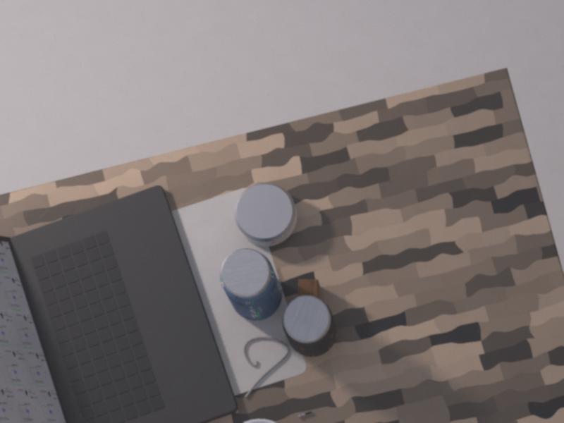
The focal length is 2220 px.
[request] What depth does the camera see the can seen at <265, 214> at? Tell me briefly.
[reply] The can seen at <265, 214> sits about 3.06 m away.
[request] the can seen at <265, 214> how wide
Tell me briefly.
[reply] Best guess: 0.08 m.
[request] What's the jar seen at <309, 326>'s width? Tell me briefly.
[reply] Approximately 0.07 m.
